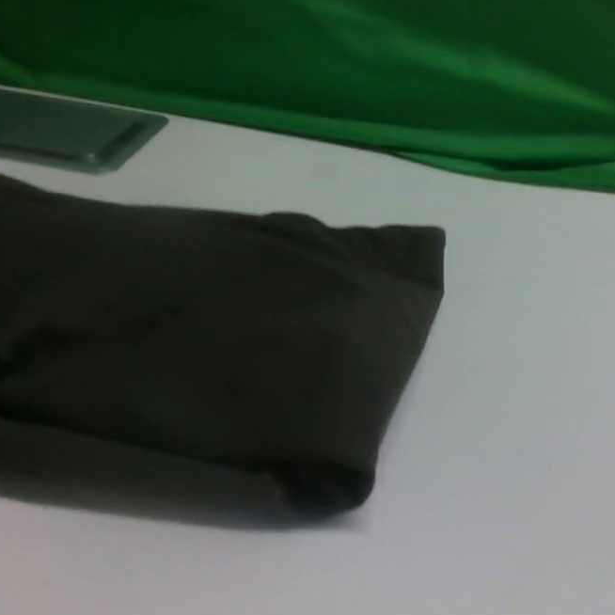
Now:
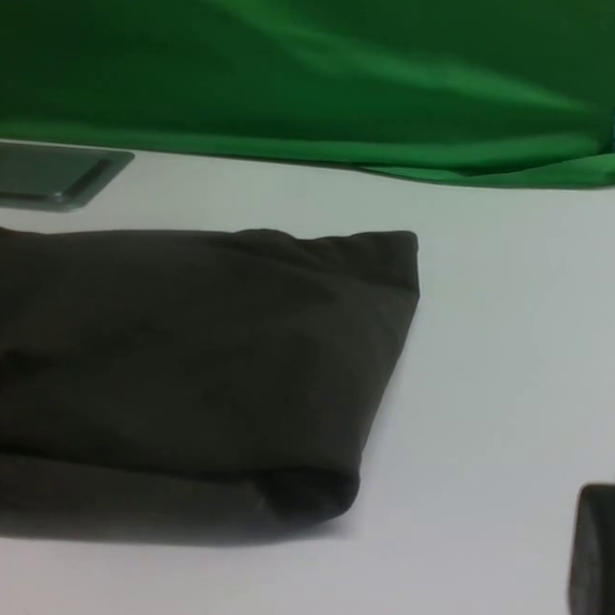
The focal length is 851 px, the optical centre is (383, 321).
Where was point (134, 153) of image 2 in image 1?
[168, 118]
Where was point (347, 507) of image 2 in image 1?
[361, 502]
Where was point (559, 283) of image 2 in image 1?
[583, 290]
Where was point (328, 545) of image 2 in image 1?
[341, 538]
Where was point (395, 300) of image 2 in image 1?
[419, 297]
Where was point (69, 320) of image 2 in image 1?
[99, 294]
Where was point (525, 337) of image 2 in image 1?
[544, 343]
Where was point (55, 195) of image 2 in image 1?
[88, 156]
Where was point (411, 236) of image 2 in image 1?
[440, 232]
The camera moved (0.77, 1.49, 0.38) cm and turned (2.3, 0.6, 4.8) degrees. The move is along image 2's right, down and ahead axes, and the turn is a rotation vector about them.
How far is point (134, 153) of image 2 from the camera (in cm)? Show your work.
Same point in image 1: (168, 118)
Lens distortion: small
With the camera's turn undone = (168, 118) rotated by (-2.3, -0.6, -4.8) degrees = (146, 172)
Disparity in y = 172 - 153 = 19 px
Pixels from centre = 172 - 321 = -149 px
Depth = (focal length · move down - pixels from centre · move ahead) / disparity = (851 · 1.49 - (-149) · 0.38) / 19 = (1267.99 - (-56.62)) / 19 = 1324.61 / 19 = 69.7 cm
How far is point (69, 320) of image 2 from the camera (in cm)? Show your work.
Same point in image 1: (99, 294)
Lens distortion: small
With the camera's turn undone = (99, 294) rotated by (-2.3, -0.6, -4.8) degrees = (89, 352)
Disparity in y = 352 - 320 = 32 px
Pixels from centre = 352 - 321 = 31 px
Depth = (focal length · move down - pixels from centre · move ahead) / disparity = (851 · 1.49 - 31 · 0.38) / 32 = (1267.99 - 11.78) / 32 = 1256.21 / 32 = 39.3 cm
